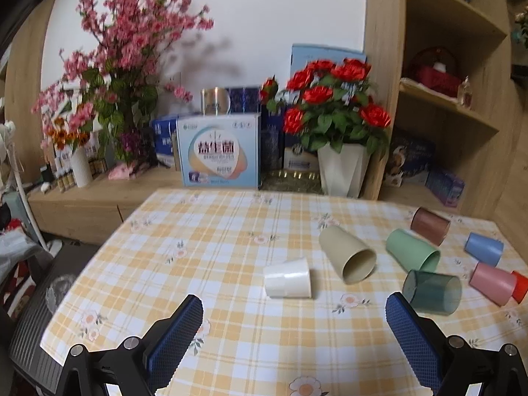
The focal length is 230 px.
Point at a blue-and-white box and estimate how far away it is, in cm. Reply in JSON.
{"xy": [219, 148], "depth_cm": 65.8}
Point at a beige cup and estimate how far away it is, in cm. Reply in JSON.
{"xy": [336, 243], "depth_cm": 38.8}
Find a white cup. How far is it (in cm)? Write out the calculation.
Location: (285, 280)
Edges: (264, 281), (309, 277)
Apparent span = √((309 - 264)² + (281 - 277)²) = 45 px
Actual span ≈ 6.6 cm
Distance from the camera = focal length × actual span / apparent span = 230 × 6.6 / 45 = 33.7 cm
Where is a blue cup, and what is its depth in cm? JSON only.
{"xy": [483, 245], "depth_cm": 42.1}
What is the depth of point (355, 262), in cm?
40.4
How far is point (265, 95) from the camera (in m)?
0.560
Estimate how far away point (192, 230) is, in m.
0.477
